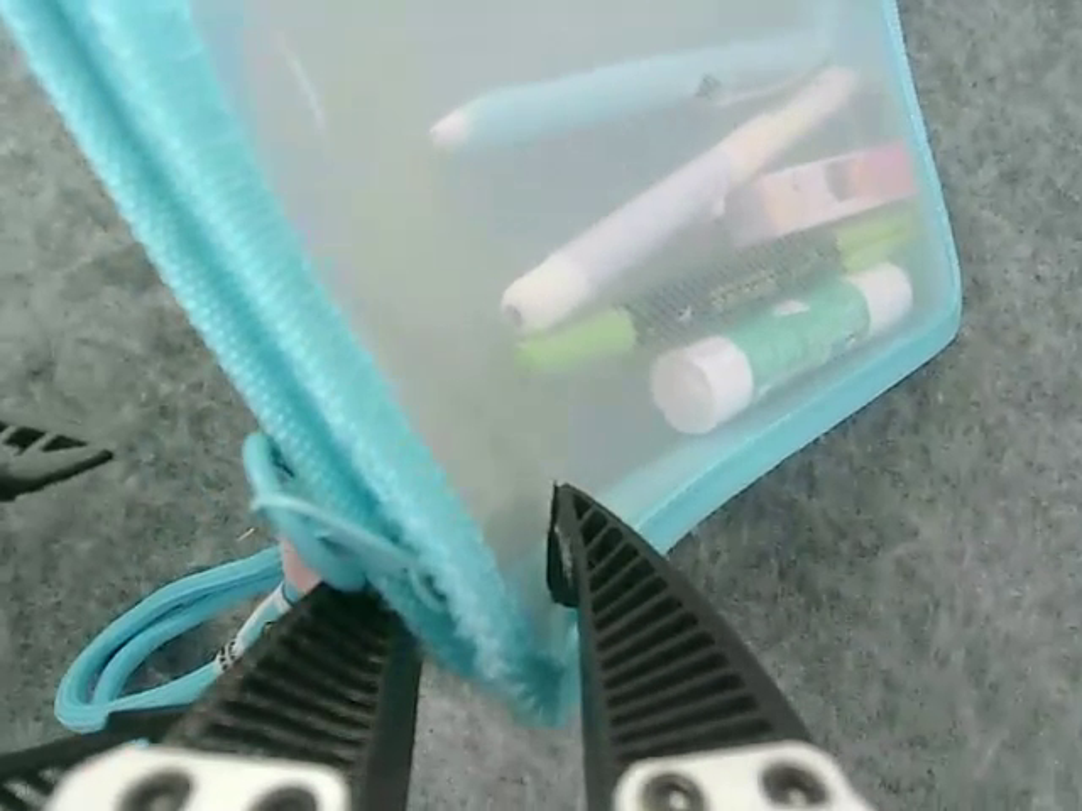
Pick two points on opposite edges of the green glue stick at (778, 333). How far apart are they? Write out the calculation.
True span ≈ 1.9 cm
Edges: (768, 310), (797, 375)
Span in the image = √((797 - 768)² + (375 - 310)²) = 71 px
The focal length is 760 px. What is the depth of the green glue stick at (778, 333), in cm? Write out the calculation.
Depth = focal length · true span / span in the image = 760 · 1.9 / 71 = 20.3 cm
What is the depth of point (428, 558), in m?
0.106
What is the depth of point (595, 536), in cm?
12.2
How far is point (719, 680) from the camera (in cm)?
8.9
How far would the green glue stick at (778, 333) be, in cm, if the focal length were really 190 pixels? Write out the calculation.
Depth = focal length · true span / span in the image = 190 · 1.9 / 71 = 5.1 cm
